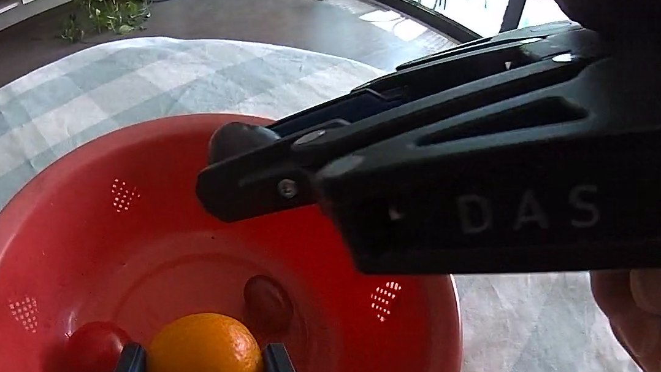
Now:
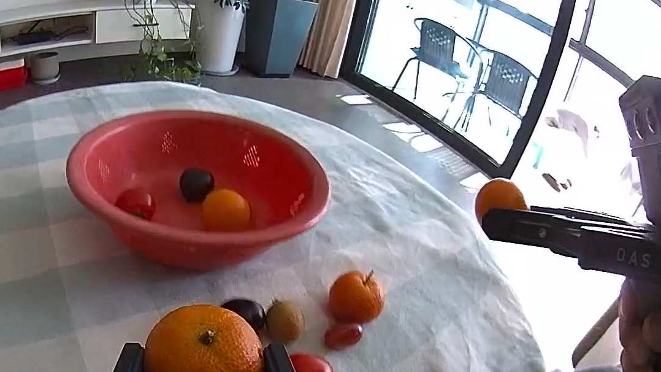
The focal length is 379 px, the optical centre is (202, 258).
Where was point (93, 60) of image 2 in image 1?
[26, 21]
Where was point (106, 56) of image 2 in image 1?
[39, 13]
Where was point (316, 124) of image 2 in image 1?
[330, 63]
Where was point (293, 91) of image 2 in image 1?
out of view
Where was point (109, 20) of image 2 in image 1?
out of view
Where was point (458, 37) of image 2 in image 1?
out of view
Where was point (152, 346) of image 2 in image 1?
on the gripper
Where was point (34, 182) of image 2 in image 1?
out of view
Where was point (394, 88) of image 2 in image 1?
out of view
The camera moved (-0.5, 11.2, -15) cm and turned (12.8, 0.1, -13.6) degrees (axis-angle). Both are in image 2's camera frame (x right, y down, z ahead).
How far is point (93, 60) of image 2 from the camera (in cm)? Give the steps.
Match in image 1: (26, 21)
Lens distortion: too large to triangulate
Depth ≈ 207.3 cm
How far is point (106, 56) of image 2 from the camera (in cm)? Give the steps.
Match in image 1: (39, 13)
Lens distortion: too large to triangulate
Depth ≈ 206.9 cm
